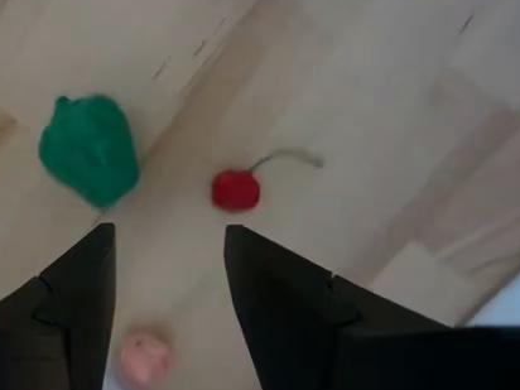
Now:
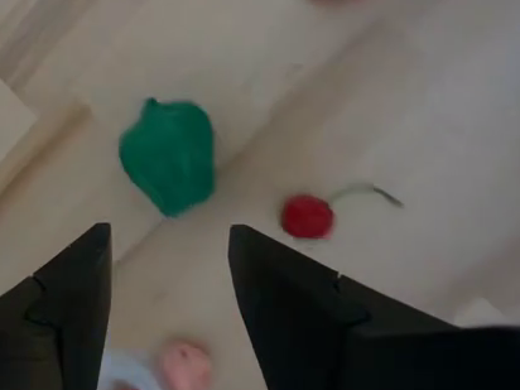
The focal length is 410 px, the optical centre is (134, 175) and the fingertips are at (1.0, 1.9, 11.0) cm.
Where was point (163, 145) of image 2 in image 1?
[79, 141]
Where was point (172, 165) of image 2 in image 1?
[92, 159]
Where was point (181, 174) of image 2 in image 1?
[101, 167]
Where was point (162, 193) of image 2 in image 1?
[89, 188]
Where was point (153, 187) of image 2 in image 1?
[79, 183]
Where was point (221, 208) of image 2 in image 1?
[153, 194]
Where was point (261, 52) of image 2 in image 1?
[166, 37]
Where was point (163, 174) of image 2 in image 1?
[85, 169]
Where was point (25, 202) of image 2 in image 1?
out of view
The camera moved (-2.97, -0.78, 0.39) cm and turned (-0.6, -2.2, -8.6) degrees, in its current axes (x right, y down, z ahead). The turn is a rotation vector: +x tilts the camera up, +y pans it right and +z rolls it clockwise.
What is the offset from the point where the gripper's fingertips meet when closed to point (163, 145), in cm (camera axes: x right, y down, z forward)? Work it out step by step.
Match in image 1: (79, 141)
Lens distortion: small
With the camera's turn undone = (79, 141) rotated by (0.6, 2.2, 8.6) degrees = (101, 130)
Parallax in x = 101 - 163 = -62 px
Pixels from centre = 101 - 134 = -33 px
Depth = (focal length · move right - pixels from centre · move ahead) / parallax = (410 · (-2.97) - (-33) · 0.39) / (-62) = (-1217.7 - (-12.87)) / (-62) = -1204.83 / (-62) = 19.4 cm
Right of the camera = (x - centre x) · depth / focal length = (163 - 134) · 19.4 / 410 = 1.4 cm
Down from the camera = (y - centre y) · depth / focal length = (145 - 175) · 19.4 / 410 = -1.4 cm
Offset = (right, down, depth) - fingertips = (1.4, -1.4, 19.4) - (1.0, 1.9, 11.0) = (0.4, -3.3, 8.4) cm
Between the fingers? no
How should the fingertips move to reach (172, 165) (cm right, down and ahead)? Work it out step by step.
Match in image 1: (92, 159)
Lens distortion: small
With the camera's turn undone = (92, 159) rotated by (0.6, 2.2, 8.6) degrees = (111, 150)
Parallax in x = 111 - 172 = -61 px
Pixels from centre = 111 - 134 = -23 px
Depth = (focal length · move right - pixels from centre · move ahead) / parallax = (410 · (-2.97) - (-23) · 0.39) / (-61) = (-1217.7 - (-8.97)) / (-61) = -1208.73 / (-61) = 19.8 cm
Right of the camera = (x - centre x) · depth / focal length = (172 - 134) · 19.8 / 410 = 1.8 cm
Down from the camera = (y - centre y) · depth / focal length = (165 - 175) · 19.8 / 410 = -0.5 cm
Offset = (right, down, depth) - fingertips = (1.8, -0.5, 19.8) - (1.0, 1.9, 11.0) = (0.8, -2.4, 8.8) cm
Between the fingers? no
